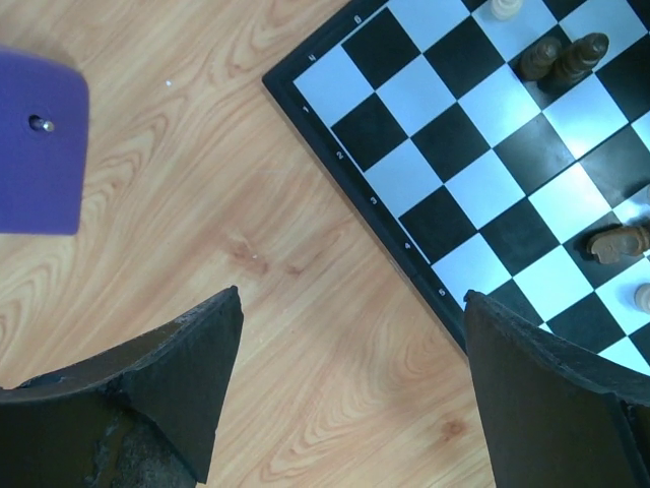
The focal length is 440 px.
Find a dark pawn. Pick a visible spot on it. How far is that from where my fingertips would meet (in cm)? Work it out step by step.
Where the fingertips would meet: at (352, 299), depth ≈ 14.9 cm
Dark pawn: at (540, 55), depth ≈ 20.8 cm
Ahead = object depth − fingertip depth = 20.8 − 14.9 = 5.9 cm
Right of the fingertips ≈ 8.9 cm
Down from the fingertips ≈ -10.9 cm
Distance = √(ahead² + right² + down²) = √(5.9² + 8.9² + (-10.9)²) = 15.3 cm
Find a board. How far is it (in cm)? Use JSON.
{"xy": [486, 167], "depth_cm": 23.8}
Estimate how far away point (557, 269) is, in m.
0.241
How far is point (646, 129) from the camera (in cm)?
22.6
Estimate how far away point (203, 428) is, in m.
0.112
